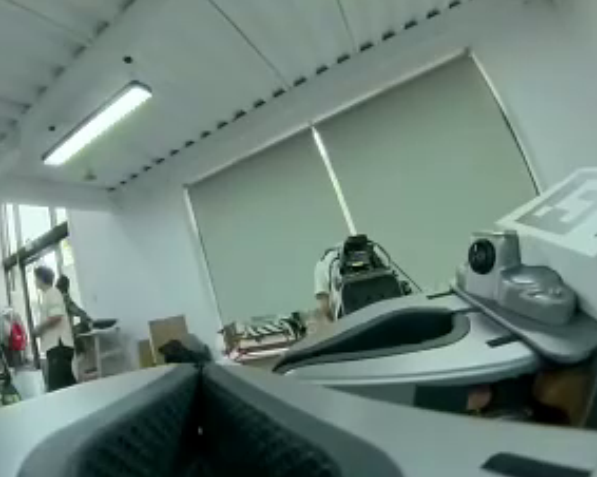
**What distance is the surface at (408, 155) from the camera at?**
About 3.50 meters from the camera.

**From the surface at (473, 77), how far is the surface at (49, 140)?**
About 4.55 meters apart.

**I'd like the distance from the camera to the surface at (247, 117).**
Around 3.59 meters.

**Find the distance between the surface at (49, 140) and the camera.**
Estimated at 2.41 meters.

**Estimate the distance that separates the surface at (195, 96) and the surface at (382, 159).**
Roughly 2.13 meters in a straight line.

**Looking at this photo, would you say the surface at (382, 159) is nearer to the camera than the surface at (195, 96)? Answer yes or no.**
no

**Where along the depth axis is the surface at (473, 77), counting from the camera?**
I'd estimate 3.26 meters.

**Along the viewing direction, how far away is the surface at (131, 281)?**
4.10 meters or so.

